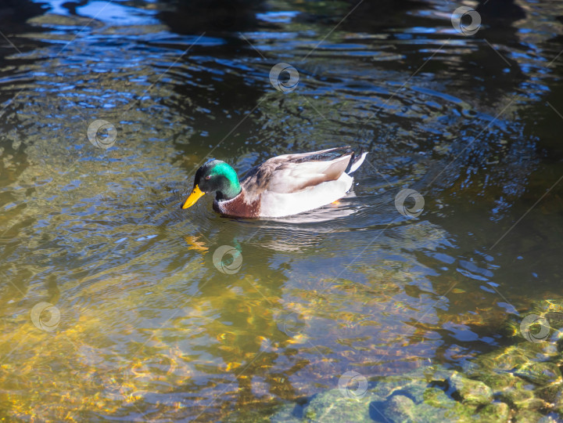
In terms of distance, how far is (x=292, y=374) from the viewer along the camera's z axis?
13.4 feet

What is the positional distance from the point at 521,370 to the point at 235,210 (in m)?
3.14

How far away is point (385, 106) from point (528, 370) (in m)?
4.89

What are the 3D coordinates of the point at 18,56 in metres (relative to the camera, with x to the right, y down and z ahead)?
(-4.45, -2.61, 9.90)

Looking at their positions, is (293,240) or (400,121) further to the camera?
(400,121)

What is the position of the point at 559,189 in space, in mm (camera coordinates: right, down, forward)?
(2975, -230, 6361)

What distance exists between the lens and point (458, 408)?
3.75 m

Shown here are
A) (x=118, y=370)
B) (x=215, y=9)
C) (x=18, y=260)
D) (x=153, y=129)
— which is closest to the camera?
(x=118, y=370)

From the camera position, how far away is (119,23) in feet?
38.0

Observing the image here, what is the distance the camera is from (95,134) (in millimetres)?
7381

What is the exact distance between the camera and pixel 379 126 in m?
7.70

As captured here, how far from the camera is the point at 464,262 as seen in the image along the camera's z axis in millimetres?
5245

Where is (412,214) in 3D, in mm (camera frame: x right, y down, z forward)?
(1330, 28, 6010)

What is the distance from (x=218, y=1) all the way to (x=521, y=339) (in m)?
10.3

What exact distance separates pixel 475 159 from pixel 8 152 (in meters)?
5.57

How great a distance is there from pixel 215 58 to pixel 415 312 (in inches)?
260

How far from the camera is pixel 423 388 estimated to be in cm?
390

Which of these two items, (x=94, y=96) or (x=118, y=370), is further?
(x=94, y=96)

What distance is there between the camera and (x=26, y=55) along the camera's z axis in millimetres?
9971

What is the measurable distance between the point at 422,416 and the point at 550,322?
4.80 feet

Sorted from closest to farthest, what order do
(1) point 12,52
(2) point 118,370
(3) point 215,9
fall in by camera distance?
(2) point 118,370, (1) point 12,52, (3) point 215,9

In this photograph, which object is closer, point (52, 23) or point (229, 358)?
point (229, 358)

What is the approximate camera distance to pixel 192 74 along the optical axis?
9.29 meters
